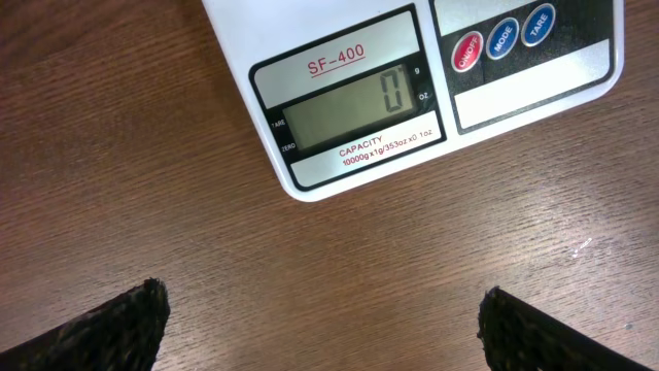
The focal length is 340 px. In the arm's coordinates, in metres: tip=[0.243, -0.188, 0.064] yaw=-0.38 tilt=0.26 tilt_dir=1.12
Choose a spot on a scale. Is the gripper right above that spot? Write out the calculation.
Scale: at (383, 82)
Spot straight below the gripper: (325, 223)
Gap right in the image: about 0.023 m
Gap up in the image: about 0.066 m
Image right, in the arm's axes = (cos(yaw), sin(yaw)) = (cos(-0.38), sin(-0.38)) = (0.929, -0.371)
Image up, in the arm's axes = (-sin(yaw), cos(yaw)) = (0.371, 0.929)
Move = gap right * image right + gap up * image up = 0.023 * (0.929, -0.371) + 0.066 * (0.371, 0.929) = (0.046, 0.053) m
New position = tip + move = (0.243, -0.188) + (0.046, 0.053) = (0.289, -0.135) m
Distance to move = sqrt(0.046^2 + 0.053^2) = 0.070 m
Lined up (within 0.02 m)? 0.070 >= 0.02, so no
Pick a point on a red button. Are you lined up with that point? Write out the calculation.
Red button: at (467, 51)
Spot straight below the gripper: (325, 223)
Gap right in the image: about 0.056 m
Gap up in the image: about 0.080 m
Image right, in the arm's axes = (cos(yaw), sin(yaw)) = (cos(-0.38), sin(-0.38)) = (0.929, -0.371)
Image up, in the arm's axes = (-sin(yaw), cos(yaw)) = (0.371, 0.929)
Move = gap right * image right + gap up * image up = 0.056 * (0.929, -0.371) + 0.080 * (0.371, 0.929) = (0.082, 0.054) m
New position = tip + move = (0.243, -0.188) + (0.082, 0.054) = (0.325, -0.134) m
Distance to move = sqrt(0.082^2 + 0.054^2) = 0.098 m
Lined up (within 0.02 m)? 0.098 >= 0.02, so no
